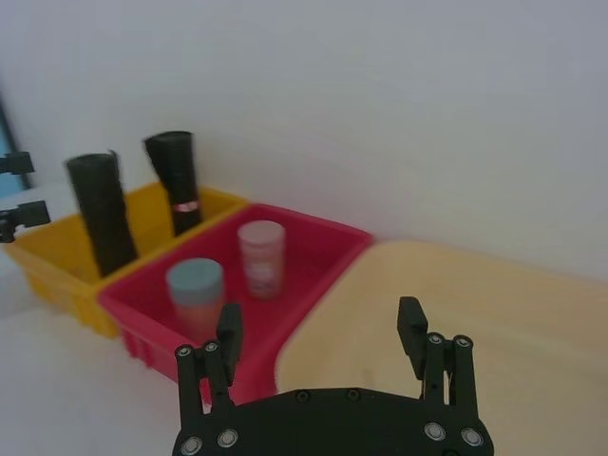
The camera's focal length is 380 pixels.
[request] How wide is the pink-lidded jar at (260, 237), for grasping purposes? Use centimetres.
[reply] Close to 4.4 cm.
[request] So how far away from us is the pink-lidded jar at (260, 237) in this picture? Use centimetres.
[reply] Approximately 40.0 cm.
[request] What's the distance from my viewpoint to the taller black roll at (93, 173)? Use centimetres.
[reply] Looks like 37.0 cm.
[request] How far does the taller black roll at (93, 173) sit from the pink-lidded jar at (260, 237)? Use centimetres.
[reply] Straight line: 17.8 cm.
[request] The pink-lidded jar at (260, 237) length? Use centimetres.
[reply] Looks like 8.7 cm.
